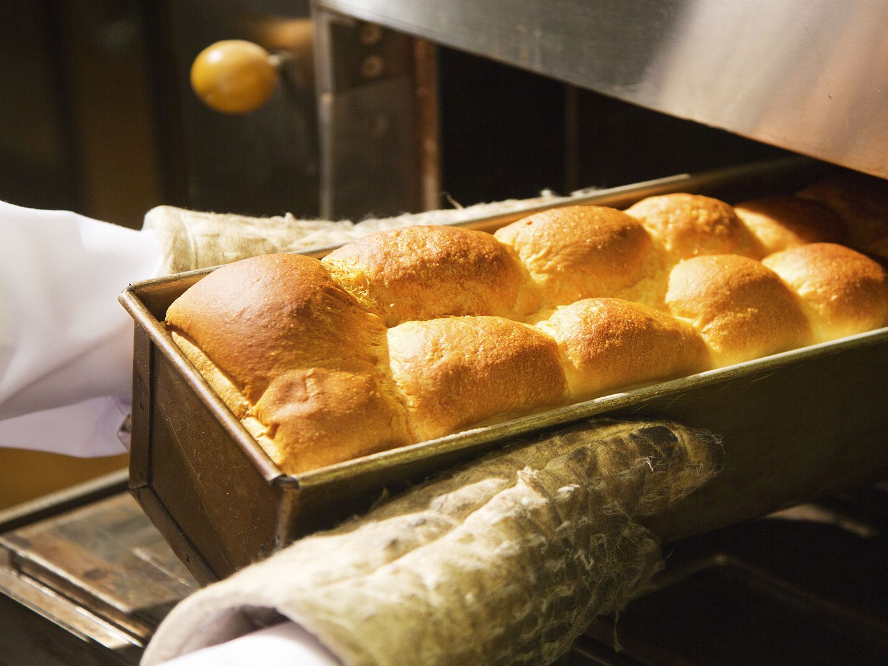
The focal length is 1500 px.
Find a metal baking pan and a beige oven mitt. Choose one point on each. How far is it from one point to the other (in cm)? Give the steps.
Metal baking pan: pixel (745, 408), depth ~ 56.2 cm
Beige oven mitt: pixel (469, 557), depth ~ 47.3 cm
Gap in the image plane ~ 11.0 cm
Depth gap = 56.2 - 47.3 = 8.9 cm
Straight-line distance = sqrt(gap in the image plane**2 + depth gap**2) = sqrt(11.0**2 + 8.9**2) = 14.1 cm
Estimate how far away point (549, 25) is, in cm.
67.7
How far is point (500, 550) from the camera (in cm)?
47.8
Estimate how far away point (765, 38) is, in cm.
59.4
